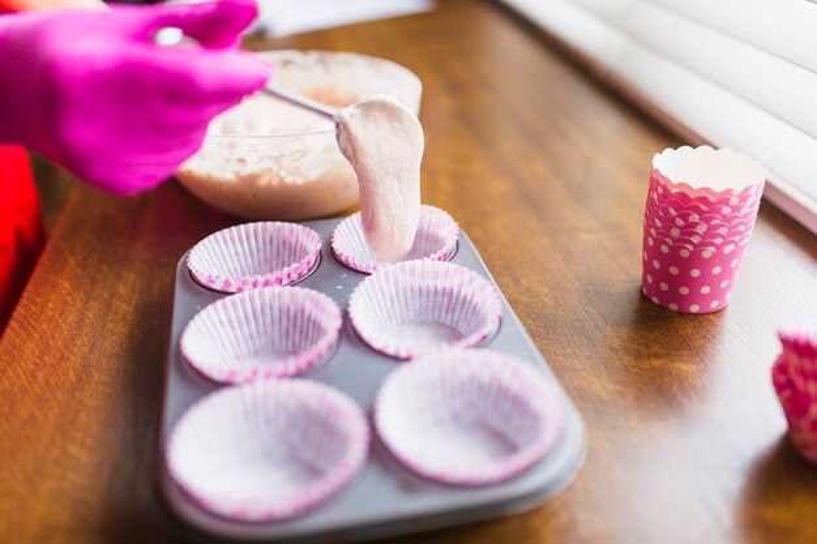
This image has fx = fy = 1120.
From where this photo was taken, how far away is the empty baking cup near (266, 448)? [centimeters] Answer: 51.5cm
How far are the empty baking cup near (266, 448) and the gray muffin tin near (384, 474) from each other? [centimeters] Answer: 6.4cm
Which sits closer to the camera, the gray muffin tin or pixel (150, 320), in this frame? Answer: the gray muffin tin
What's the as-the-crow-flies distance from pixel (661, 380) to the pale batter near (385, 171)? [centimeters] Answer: 17.6cm
